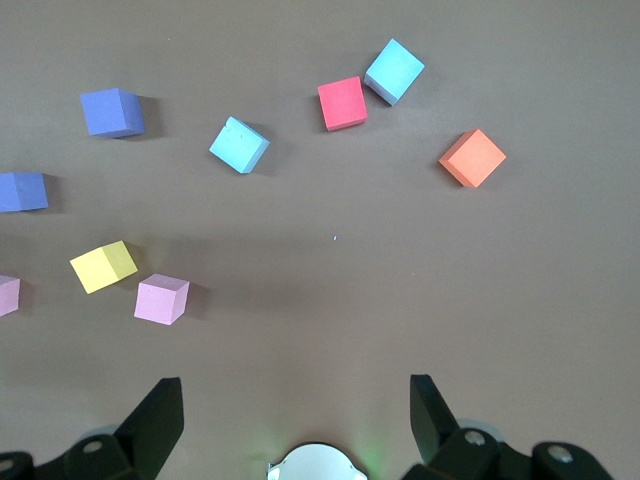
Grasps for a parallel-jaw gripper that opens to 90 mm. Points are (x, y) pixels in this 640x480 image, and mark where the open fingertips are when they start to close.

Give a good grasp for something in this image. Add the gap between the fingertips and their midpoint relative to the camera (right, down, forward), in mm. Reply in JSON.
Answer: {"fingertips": [[226, 166], [257, 126]], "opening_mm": 81, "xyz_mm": [-125, -148, 604]}

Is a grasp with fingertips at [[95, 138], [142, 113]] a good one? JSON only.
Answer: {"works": true}

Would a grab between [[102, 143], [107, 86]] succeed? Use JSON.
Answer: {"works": true}

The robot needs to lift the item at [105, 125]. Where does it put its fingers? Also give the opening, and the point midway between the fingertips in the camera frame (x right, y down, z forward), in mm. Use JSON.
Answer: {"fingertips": [[106, 87], [127, 142]], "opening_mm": 87, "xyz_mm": [-322, -199, 604]}

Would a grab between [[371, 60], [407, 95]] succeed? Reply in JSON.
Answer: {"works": true}

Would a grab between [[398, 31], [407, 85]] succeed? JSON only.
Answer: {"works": false, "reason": "finger_hits_object"}

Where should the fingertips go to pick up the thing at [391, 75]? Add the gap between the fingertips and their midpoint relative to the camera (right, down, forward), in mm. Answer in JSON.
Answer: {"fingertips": [[371, 57], [413, 92]], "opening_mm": 81, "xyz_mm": [104, -248, 573]}

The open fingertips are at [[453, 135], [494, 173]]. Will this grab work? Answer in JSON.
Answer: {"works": true}

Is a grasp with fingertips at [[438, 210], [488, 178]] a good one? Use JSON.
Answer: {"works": false, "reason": "slips"}

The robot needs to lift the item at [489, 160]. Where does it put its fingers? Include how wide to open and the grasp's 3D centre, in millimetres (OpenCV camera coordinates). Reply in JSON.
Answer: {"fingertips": [[444, 176], [495, 142]], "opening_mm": 90, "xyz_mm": [226, -126, 589]}

